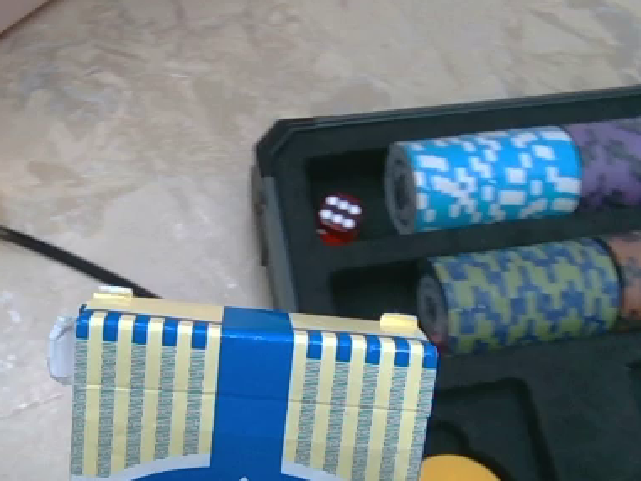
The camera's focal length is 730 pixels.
(1) Which is farther away in this picture, point x=219, y=254 or point x=407, y=258?
Solution: point x=219, y=254
(2) How far do you reckon point x=219, y=254 is from point x=357, y=340? Report lengths in centimeters. Number only.
Solution: 21.6
(3) how much behind point x=357, y=340 is point x=133, y=31
Report lengths in centimeters. Number only.
Solution: 25.3
(4) Along the viewing direction, how far away is point x=429, y=229? Report lengths in centimeters. Number only.
Solution: 29.9
(5) Which is more close to camera, point x=566, y=441 or point x=545, y=64?
Solution: point x=566, y=441
(6) Using depth, how far is point x=545, y=64 from point x=133, y=31? Report lengths in centimeters. Number only.
Solution: 21.8
